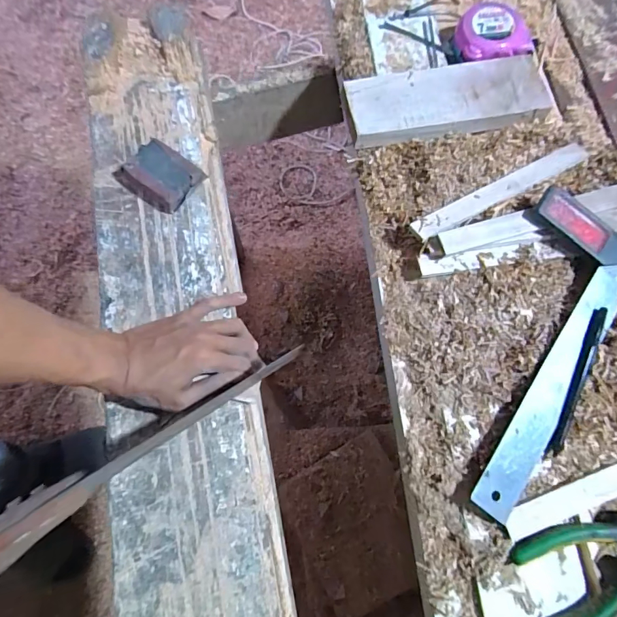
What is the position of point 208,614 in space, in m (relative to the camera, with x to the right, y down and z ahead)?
(-0.081, 0.248, 0.324)

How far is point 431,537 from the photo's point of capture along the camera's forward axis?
356 millimetres

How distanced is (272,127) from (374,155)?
0.791ft

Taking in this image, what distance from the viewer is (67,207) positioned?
111.2 centimetres

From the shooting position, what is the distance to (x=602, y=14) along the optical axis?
504 mm

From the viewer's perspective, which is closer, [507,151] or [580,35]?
[507,151]

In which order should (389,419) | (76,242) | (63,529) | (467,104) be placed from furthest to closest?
(76,242), (63,529), (389,419), (467,104)

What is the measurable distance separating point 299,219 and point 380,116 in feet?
1.92

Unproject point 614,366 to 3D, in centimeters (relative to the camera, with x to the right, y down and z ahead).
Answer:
(28.5, 5.4, 37.2)

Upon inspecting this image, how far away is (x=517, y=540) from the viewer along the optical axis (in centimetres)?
33.9

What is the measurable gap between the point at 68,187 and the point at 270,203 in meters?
0.57

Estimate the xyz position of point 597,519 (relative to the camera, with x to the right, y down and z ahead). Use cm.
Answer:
(24.9, 18.1, 34.4)

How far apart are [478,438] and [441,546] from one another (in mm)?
99

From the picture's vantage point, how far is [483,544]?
0.34 metres

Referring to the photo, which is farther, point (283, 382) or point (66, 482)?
point (283, 382)

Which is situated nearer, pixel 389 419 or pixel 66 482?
pixel 66 482

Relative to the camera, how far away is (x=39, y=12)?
4.641ft

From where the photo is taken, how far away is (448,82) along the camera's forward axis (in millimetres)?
449

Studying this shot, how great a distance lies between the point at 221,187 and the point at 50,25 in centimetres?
147.7

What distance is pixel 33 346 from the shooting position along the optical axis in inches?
9.48

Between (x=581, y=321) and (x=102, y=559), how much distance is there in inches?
38.97

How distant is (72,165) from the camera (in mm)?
1135

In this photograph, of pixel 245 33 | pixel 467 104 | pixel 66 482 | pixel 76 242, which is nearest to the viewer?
pixel 66 482
